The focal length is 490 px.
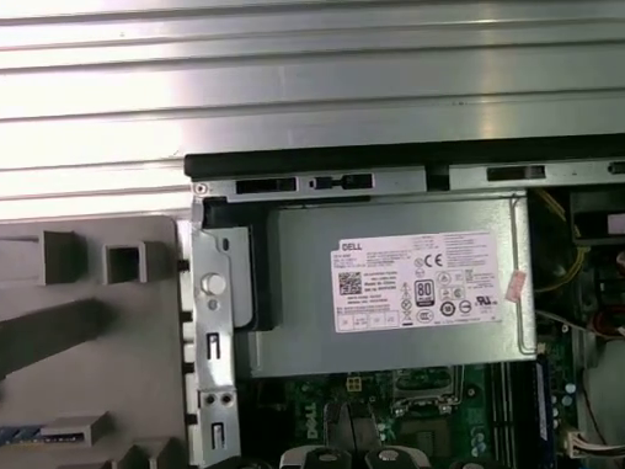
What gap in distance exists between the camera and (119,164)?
1.259 ft

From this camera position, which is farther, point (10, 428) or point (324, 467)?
point (10, 428)

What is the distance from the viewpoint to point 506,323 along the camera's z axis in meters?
0.224

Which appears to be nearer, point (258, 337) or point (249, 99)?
point (258, 337)

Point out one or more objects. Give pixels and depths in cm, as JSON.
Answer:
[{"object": "grey fixture", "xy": [52, 336], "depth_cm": 31.0}, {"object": "computer case", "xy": [212, 336], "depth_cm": 21.0}, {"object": "power supply", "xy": [395, 286], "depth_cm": 22.4}]

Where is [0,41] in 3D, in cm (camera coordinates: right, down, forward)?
(-24.8, -15.4, 38.6)

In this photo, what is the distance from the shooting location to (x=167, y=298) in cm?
37.6

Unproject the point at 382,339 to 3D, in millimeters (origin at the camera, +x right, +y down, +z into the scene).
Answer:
(32, 48, 224)

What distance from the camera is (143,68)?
0.386 metres

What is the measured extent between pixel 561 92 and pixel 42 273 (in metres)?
0.416

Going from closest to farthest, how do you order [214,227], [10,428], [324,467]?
[324,467] < [214,227] < [10,428]

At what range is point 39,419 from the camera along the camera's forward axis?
0.372 meters

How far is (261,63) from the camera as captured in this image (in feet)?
1.268

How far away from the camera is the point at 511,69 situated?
388 mm

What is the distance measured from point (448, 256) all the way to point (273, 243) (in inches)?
3.19

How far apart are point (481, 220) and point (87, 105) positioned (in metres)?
0.317

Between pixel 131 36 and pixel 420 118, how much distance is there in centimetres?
24.0

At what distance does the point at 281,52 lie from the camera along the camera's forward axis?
0.387 meters
